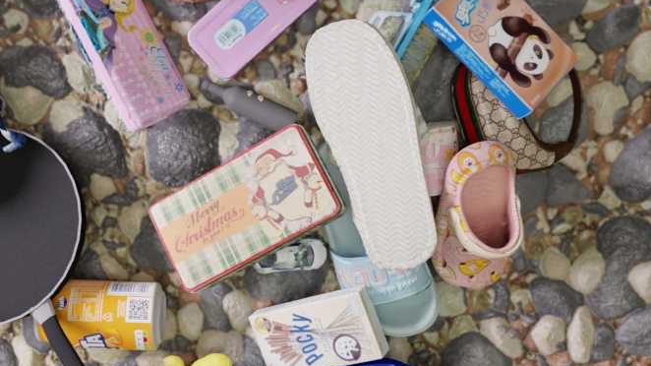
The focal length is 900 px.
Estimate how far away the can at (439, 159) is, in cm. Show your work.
Opposite edges: (438, 122), (438, 196)
Real span ~ 8.2 cm
Span in the image = 196 - 122 = 74 px
Distance = focal length * real span / span in the image = 900 * 8.2 / 74 = 99.7 cm
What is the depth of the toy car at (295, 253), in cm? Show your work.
Opposite edges: (254, 264), (327, 257)
Real span ~ 8.5 cm
Span in the image = sqrt((327 - 254)**2 + (264 - 257)**2) = 73 px
Distance = focal length * real span / span in the image = 900 * 8.5 / 73 = 104.8 cm
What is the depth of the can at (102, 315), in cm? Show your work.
Opposite edges: (55, 313), (166, 317)
Real span ~ 12.9 cm
Span in the image = sqrt((166 - 55)**2 + (317 - 313)**2) = 111 px
Distance = focal length * real span / span in the image = 900 * 12.9 / 111 = 104.6 cm
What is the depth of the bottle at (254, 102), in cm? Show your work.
Opposite edges: (202, 79), (289, 125)
Real span ~ 11.1 cm
Span in the image = sqrt((289 - 202)**2 + (125 - 79)**2) = 98 px
Distance = focal length * real span / span in the image = 900 * 11.1 / 98 = 101.9 cm
